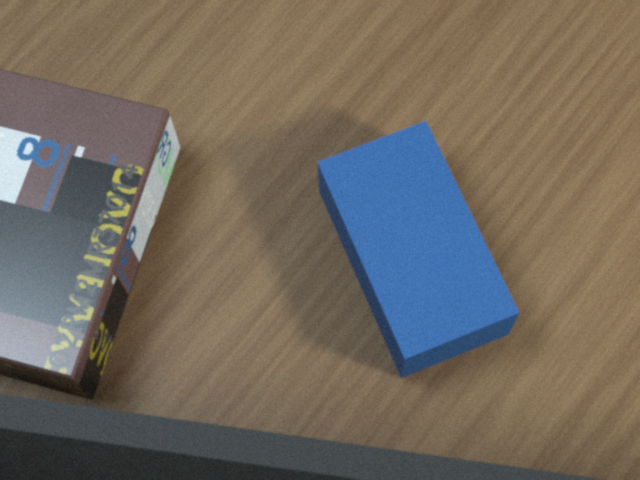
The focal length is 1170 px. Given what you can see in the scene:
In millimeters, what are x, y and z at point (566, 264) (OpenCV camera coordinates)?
(78, 8, 371)

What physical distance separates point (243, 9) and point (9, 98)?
9.0 centimetres

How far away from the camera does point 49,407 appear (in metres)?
0.236

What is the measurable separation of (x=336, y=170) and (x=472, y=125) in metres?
0.058

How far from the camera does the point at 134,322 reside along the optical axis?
367 mm

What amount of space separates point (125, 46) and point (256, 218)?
0.079 meters

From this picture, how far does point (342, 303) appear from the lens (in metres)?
0.368

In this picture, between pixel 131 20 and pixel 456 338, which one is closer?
pixel 456 338

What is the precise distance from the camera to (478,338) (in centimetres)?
35.1

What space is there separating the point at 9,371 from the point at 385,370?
0.114 m

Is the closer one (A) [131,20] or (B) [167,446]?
(B) [167,446]

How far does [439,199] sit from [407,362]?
0.166 ft

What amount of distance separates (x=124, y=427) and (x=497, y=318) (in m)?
0.140

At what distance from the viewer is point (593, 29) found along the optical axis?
399mm

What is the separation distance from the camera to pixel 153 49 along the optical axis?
0.400 metres

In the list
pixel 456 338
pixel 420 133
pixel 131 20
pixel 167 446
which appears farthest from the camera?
pixel 131 20

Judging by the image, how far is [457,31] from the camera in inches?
15.76

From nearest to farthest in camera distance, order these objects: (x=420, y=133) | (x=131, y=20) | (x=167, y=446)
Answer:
(x=167, y=446), (x=420, y=133), (x=131, y=20)

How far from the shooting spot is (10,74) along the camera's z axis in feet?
1.197

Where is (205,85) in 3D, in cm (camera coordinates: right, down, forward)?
(-3.9, -5.2, 39.5)

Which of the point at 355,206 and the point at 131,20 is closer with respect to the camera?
the point at 355,206

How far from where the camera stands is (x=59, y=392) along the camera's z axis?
0.360 m

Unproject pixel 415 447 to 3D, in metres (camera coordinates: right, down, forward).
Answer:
(0.029, 0.063, 0.352)
